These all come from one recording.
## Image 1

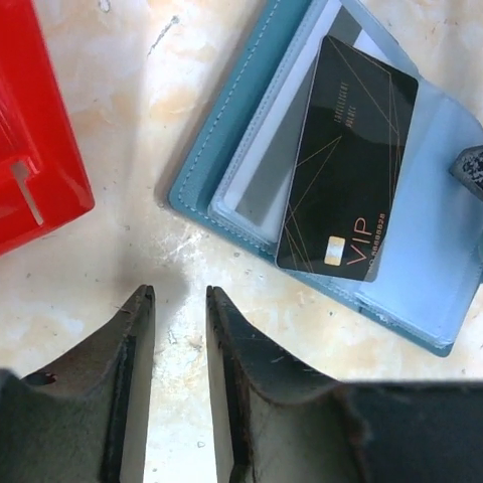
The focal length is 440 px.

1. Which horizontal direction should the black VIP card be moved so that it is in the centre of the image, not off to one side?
Left.
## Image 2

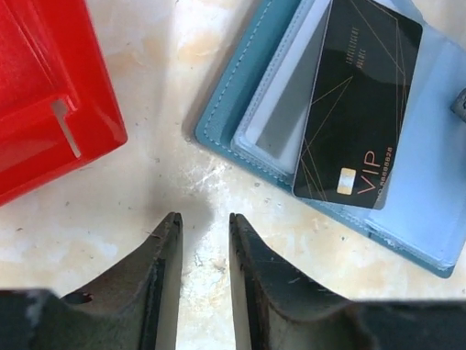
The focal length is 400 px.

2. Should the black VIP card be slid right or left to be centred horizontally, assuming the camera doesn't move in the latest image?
Left.
